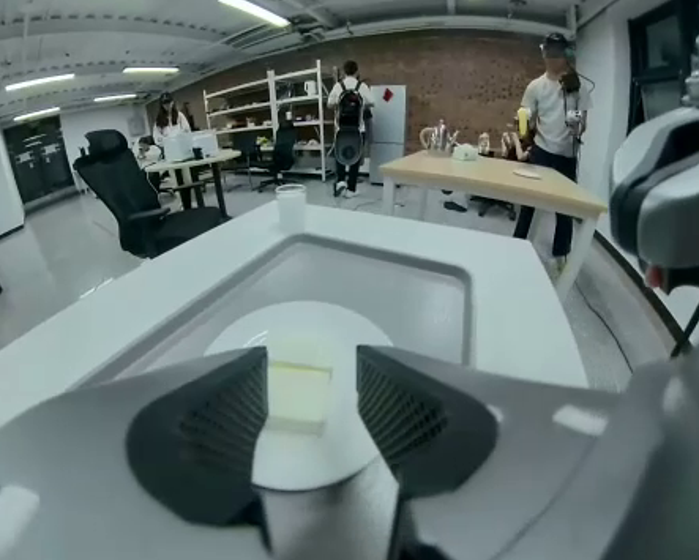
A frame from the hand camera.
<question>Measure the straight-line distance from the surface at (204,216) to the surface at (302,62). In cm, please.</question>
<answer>Approximately 349.9 centimetres.</answer>
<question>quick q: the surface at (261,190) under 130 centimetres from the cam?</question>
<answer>no</answer>
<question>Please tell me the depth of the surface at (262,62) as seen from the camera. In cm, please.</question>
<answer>286.6 centimetres.</answer>
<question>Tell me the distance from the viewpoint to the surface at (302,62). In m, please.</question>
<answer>Roughly 2.745 metres.</answer>
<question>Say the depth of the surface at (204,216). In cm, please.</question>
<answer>Approximately 111.9 centimetres.</answer>
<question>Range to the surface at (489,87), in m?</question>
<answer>About 2.272 metres.</answer>
